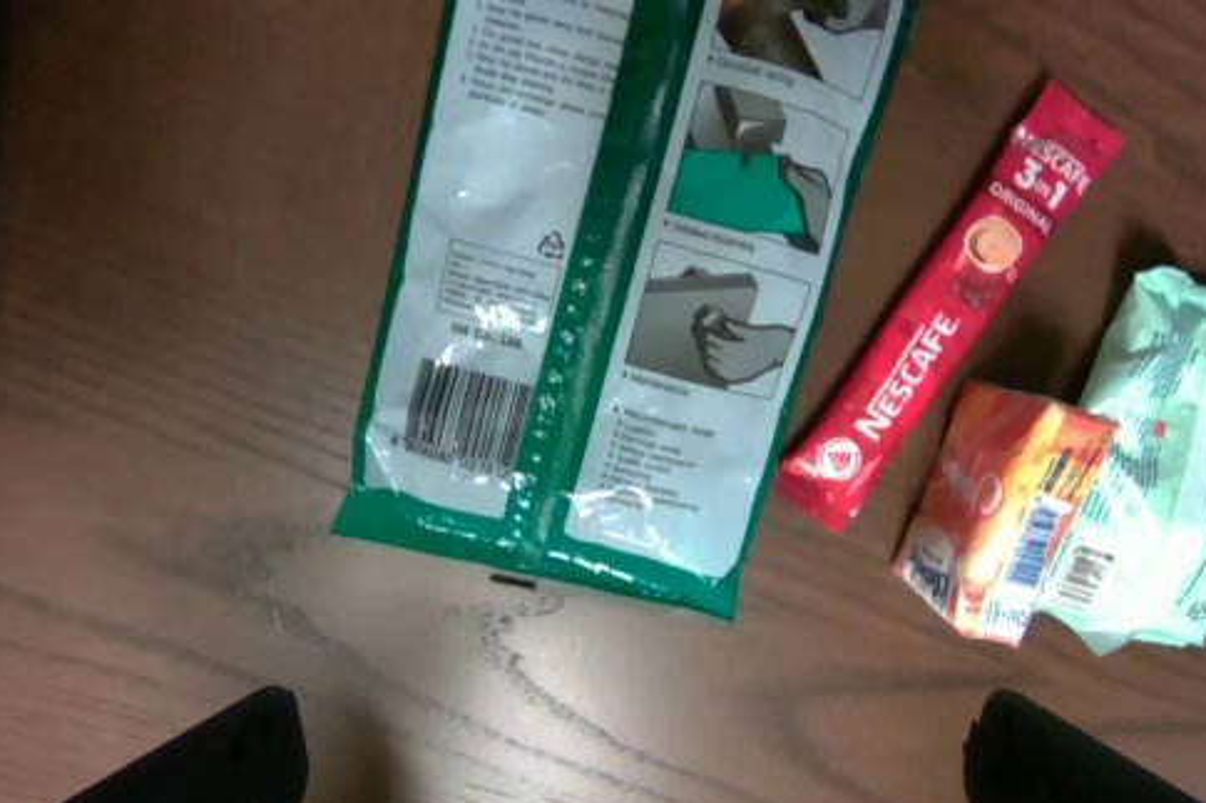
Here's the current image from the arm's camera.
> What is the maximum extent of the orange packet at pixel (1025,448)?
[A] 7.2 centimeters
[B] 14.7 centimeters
[A]
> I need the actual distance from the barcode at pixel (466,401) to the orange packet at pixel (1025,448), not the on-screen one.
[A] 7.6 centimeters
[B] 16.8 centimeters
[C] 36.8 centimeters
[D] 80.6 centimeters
[B]
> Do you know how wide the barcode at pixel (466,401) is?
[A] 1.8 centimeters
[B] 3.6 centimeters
[B]
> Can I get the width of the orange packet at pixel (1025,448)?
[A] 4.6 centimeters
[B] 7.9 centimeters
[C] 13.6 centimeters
[A]
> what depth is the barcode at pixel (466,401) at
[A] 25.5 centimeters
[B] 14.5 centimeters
[A]
